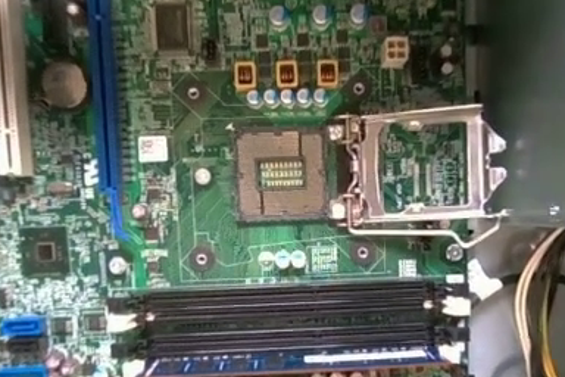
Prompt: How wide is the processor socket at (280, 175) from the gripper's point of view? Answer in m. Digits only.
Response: 0.041

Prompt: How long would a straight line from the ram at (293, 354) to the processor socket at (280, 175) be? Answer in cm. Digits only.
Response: 8.2

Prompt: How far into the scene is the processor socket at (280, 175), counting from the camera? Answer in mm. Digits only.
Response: 268

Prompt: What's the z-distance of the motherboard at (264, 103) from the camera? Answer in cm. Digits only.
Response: 26.4

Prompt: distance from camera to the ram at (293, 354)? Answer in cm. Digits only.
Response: 26.5

